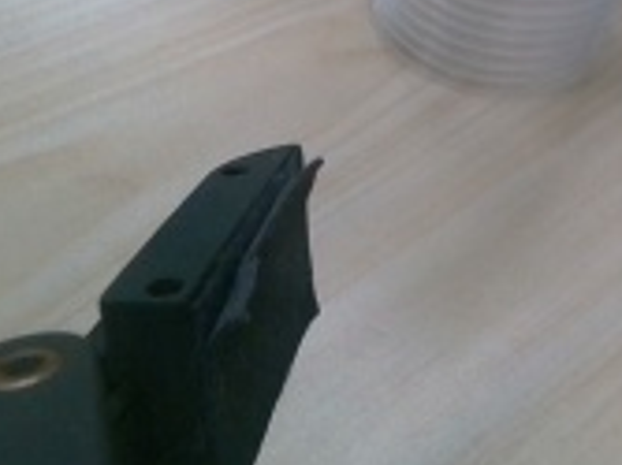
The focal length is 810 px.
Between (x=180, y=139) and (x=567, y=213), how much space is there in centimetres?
9.7

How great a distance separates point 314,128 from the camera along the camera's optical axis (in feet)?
0.682

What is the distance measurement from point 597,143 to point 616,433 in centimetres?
8.0

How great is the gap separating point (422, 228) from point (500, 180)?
2.6 centimetres

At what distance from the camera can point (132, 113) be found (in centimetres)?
20.9

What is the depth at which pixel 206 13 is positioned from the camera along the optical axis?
0.229 m

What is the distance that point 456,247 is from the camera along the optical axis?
0.190 meters

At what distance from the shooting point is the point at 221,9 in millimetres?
229

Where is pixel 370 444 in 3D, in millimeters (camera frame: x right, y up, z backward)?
(13, -42, -166)

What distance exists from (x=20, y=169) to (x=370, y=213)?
8.0 cm

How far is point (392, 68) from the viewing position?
8.65 inches

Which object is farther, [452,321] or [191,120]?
[191,120]

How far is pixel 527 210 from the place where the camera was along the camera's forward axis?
19.6 centimetres

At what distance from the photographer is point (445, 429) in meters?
0.167

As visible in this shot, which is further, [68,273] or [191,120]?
[191,120]

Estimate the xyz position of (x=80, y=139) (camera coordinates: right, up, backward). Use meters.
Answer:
(-0.053, 0.023, -0.204)

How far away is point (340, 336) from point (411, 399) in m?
0.020

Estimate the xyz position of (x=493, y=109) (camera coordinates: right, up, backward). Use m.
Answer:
(0.049, 0.033, -0.213)

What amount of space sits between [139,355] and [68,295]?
0.394ft

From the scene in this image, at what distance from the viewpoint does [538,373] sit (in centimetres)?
17.4
